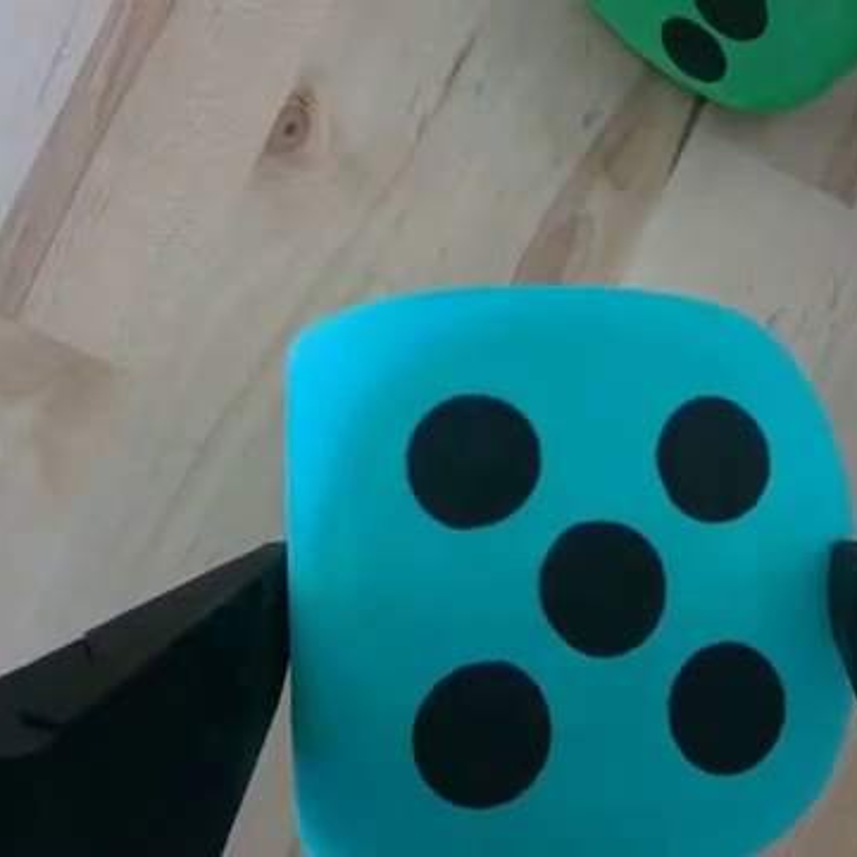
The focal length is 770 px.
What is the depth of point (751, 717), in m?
0.101
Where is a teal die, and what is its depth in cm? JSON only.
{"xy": [563, 572], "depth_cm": 9.9}
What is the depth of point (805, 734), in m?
0.102
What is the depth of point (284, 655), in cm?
10.0
